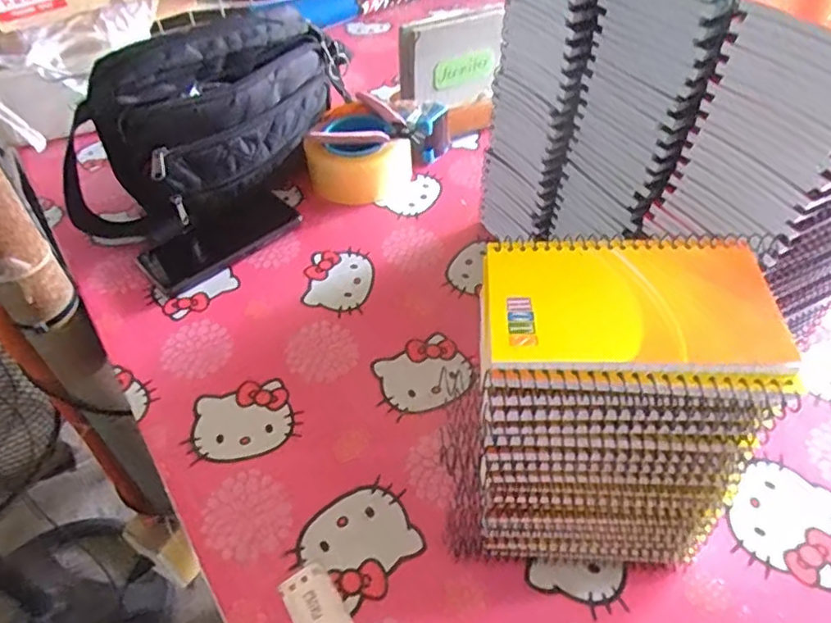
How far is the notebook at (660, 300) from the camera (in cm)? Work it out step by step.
Edges: (482, 307), (778, 307)
Actual span ≈ 14.1 cm
Span in pixels = 778 - 482 = 296 px
Focal length ≈ 590 px
Depth = focal length · actual span / span in pixels = 590 · 14.1 / 296 = 28.1 cm
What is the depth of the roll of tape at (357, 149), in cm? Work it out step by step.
Edges: (362, 93), (361, 205)
Actual span ≈ 13.3 cm
Span in pixels = √((362 - 361)² + (205 - 93)²) = 112 px
Depth = focal length · actual span / span in pixels = 590 · 13.3 / 112 = 70.1 cm
